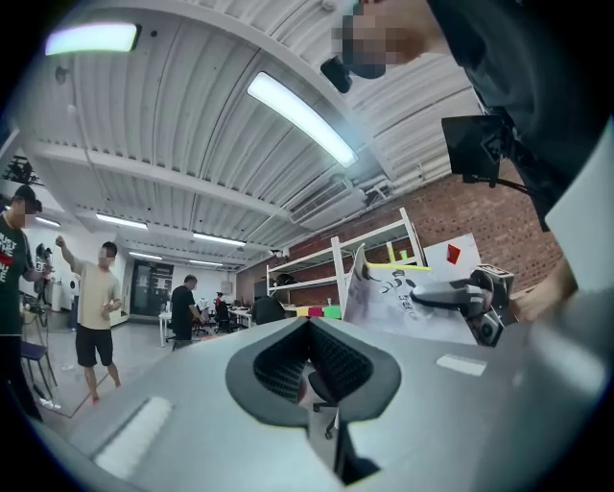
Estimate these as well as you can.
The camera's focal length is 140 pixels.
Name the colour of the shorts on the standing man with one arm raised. Black
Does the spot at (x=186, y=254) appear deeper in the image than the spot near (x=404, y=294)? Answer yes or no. Yes
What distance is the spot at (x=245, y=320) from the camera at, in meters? The spot at (x=245, y=320) sits about 5.15m away.
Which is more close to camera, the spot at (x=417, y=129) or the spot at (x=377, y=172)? The spot at (x=417, y=129) is closest.
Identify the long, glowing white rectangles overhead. Ceiling lights
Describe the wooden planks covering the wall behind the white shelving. That wall is brick, not wooden planks.
